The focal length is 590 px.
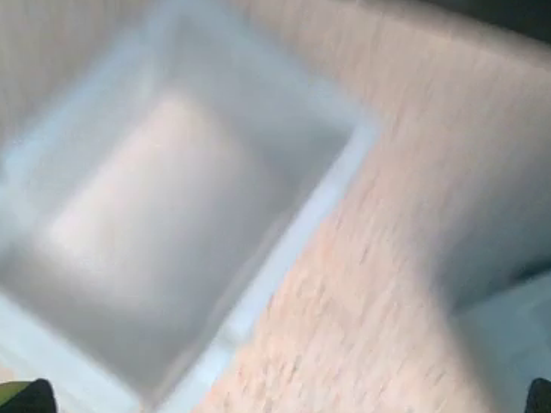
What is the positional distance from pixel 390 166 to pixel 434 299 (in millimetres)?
85

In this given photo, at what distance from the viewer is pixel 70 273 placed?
29.7cm

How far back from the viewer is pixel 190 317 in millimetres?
305

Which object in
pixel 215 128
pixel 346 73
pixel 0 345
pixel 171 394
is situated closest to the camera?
pixel 171 394

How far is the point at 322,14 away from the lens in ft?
1.28

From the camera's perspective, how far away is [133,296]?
30.1cm

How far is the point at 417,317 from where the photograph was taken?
33.9 cm

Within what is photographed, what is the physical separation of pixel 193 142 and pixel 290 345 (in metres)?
0.13

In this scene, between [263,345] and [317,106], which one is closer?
[317,106]

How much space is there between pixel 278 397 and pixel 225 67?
17.6 centimetres

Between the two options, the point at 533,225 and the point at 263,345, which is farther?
the point at 533,225

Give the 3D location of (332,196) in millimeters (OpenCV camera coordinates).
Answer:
(26, -4, 264)

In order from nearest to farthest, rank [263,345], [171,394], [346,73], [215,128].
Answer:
[171,394]
[263,345]
[215,128]
[346,73]

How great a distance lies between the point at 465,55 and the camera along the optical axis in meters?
0.41

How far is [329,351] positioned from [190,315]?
3.07 inches

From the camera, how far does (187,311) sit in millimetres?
306

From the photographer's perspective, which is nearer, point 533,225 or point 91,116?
point 91,116

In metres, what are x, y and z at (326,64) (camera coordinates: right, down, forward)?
(0.033, -0.092, 0.377)

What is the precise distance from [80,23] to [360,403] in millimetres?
267

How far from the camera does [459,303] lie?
350 mm

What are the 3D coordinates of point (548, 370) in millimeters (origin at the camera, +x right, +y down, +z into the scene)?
(135, 81, 289)

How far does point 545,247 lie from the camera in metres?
0.38

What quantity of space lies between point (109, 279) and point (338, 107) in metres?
0.14
